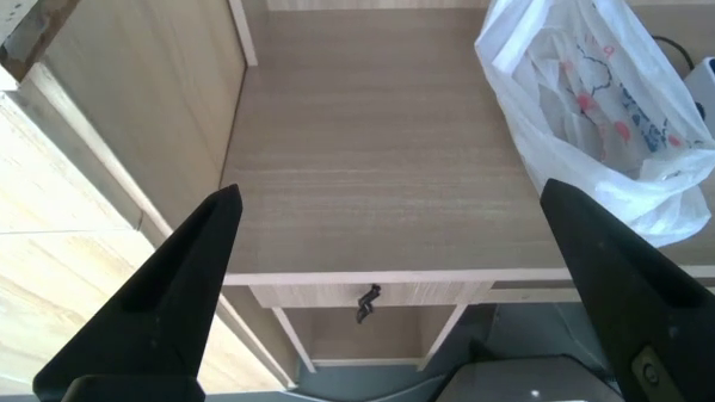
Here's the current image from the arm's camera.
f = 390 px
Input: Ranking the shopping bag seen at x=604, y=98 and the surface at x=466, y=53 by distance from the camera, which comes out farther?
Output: The surface at x=466, y=53.
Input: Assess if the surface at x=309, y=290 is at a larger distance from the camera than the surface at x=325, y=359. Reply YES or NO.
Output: NO.
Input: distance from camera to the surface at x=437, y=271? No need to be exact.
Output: 40cm.
